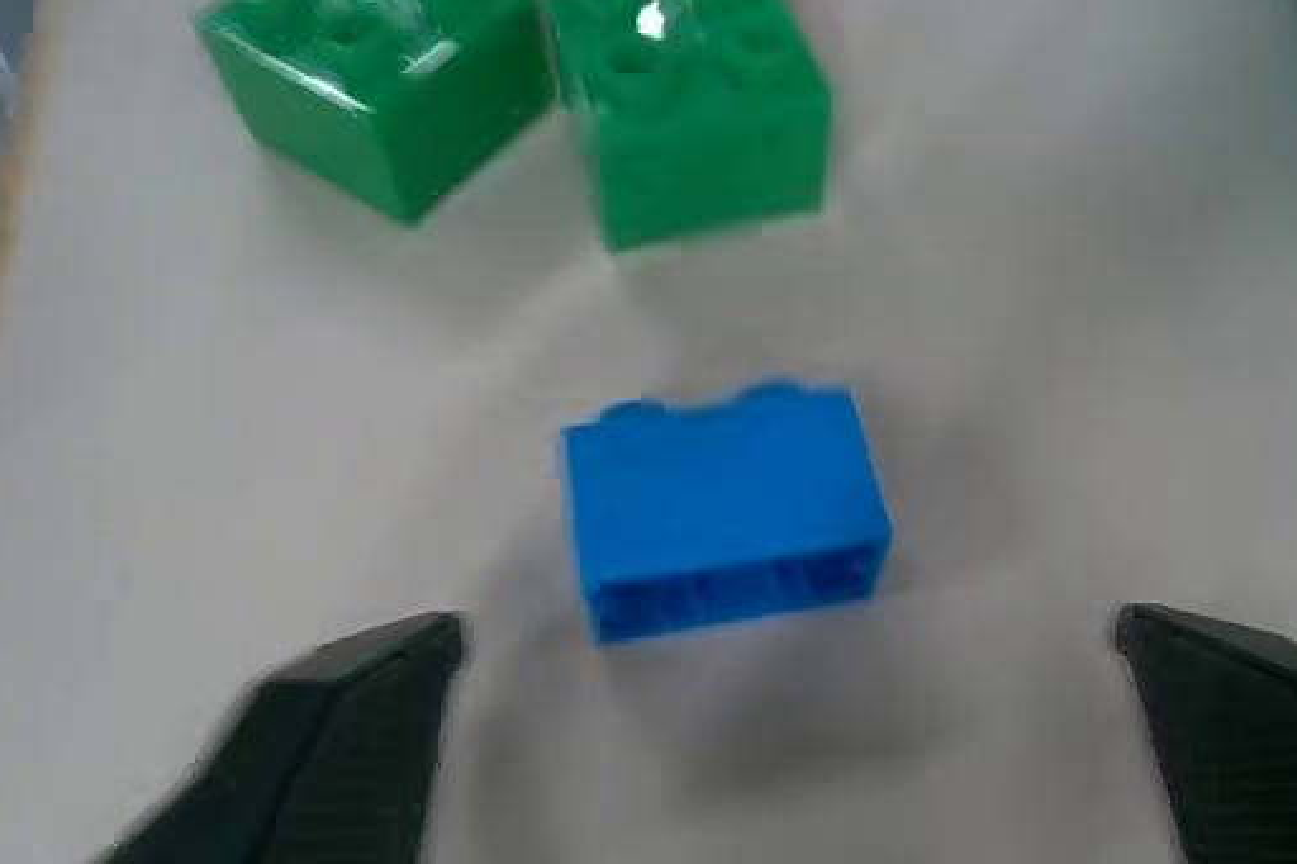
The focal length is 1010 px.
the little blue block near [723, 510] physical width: 0.032 m.
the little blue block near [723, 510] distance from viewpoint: 0.102 m.
